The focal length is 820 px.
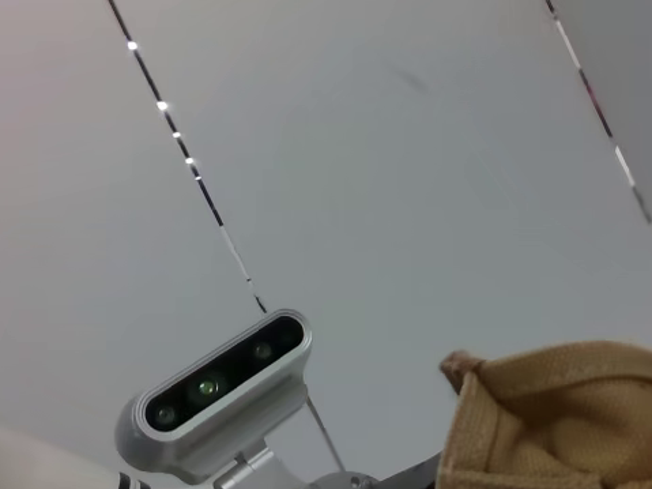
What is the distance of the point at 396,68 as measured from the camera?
835 millimetres

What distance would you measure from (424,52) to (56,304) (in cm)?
43.0

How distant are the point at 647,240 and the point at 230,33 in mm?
475

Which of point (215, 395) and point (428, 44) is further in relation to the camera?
point (428, 44)

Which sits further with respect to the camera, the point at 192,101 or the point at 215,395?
the point at 192,101

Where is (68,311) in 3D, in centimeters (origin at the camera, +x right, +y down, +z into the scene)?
(-23.1, 6.1, 76.2)

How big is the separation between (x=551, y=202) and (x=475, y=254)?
10.0cm

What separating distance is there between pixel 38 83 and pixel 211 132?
0.516 feet

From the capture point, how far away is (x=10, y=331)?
2.468 ft

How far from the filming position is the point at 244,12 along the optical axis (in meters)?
0.817

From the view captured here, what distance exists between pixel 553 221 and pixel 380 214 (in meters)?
0.184

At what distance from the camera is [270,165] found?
80.6cm

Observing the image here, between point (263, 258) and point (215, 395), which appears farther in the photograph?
point (263, 258)

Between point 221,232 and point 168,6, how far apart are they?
0.720ft

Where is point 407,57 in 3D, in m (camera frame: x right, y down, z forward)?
(0.083, -0.188, 0.838)

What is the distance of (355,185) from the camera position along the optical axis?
817 millimetres

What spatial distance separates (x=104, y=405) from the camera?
75.8cm

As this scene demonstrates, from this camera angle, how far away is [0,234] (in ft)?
2.493

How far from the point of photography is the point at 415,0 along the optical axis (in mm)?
845

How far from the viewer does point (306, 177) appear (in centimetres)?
81.0

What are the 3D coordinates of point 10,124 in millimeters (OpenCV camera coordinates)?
(-282, -107, 771)
